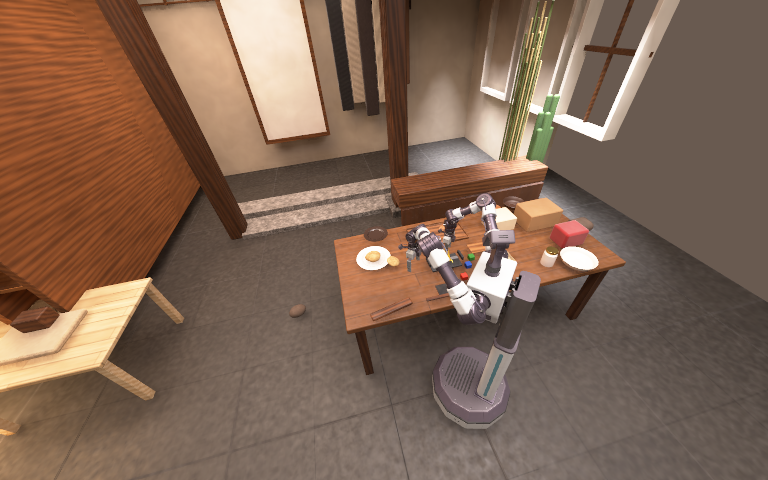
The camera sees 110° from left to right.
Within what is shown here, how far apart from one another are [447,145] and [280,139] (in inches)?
133.62

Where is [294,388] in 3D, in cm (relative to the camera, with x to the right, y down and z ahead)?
(-74.0, 122.9, 225.3)

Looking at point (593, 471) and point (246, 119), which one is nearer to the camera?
point (593, 471)

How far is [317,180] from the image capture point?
506.4cm

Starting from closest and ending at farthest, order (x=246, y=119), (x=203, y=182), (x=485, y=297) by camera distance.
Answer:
(x=485, y=297), (x=203, y=182), (x=246, y=119)

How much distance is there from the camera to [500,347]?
4.748 feet

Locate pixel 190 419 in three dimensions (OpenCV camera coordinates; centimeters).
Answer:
(-151.5, 140.5, 213.2)

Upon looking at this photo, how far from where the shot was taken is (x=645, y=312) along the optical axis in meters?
2.543

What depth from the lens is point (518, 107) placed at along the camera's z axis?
3193mm

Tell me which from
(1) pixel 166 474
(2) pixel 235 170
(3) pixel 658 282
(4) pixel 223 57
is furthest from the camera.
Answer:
(2) pixel 235 170

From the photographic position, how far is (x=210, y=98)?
4666mm

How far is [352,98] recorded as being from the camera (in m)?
4.941

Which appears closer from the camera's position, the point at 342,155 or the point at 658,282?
the point at 658,282

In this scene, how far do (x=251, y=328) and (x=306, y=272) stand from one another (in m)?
0.833

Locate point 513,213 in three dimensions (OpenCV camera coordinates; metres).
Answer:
(1.220, -0.250, 2.566)

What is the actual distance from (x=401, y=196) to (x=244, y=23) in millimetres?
3597

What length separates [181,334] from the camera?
2.731 meters

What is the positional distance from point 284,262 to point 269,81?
10.366 ft

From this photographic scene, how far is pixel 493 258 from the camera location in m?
1.220

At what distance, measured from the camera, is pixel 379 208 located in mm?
4038

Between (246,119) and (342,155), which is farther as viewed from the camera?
(342,155)

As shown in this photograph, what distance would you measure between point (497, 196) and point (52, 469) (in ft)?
15.212

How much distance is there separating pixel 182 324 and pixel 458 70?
599.1 cm
